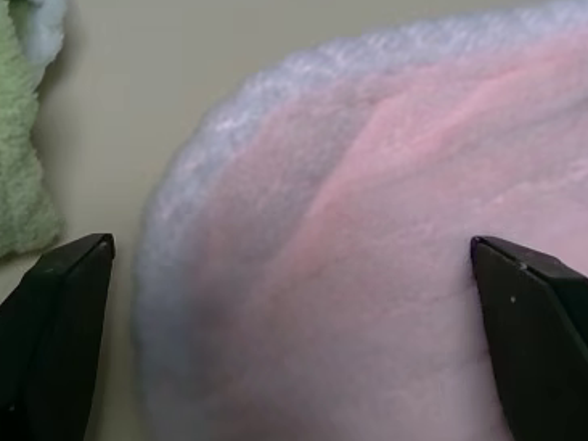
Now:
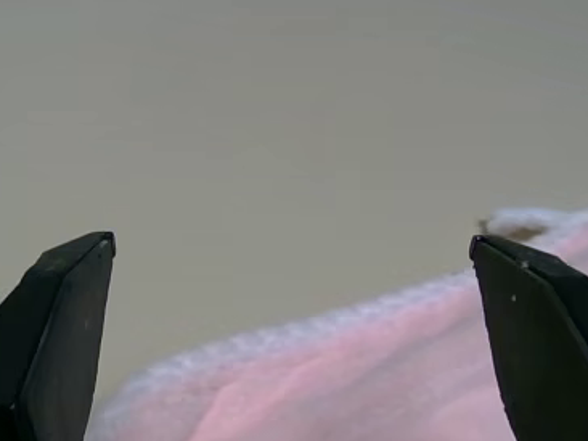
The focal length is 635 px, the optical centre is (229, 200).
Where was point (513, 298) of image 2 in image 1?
on the gripper
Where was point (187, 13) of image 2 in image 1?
out of view
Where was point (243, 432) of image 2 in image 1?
[411, 163]
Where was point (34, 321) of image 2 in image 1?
on the gripper
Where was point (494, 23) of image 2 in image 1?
out of view
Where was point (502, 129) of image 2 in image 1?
out of view
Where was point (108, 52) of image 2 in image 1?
out of view
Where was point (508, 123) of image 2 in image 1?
out of view
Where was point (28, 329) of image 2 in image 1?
on the gripper
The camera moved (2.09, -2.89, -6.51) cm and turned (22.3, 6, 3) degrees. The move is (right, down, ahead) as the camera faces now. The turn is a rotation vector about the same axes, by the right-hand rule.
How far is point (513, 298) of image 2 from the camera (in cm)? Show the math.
In image 1: it moves with the camera, so can't triangulate
Depth ≈ 10.1 cm
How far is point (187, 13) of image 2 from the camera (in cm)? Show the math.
In image 1: out of view, so can't triangulate
Depth ≈ 46.0 cm
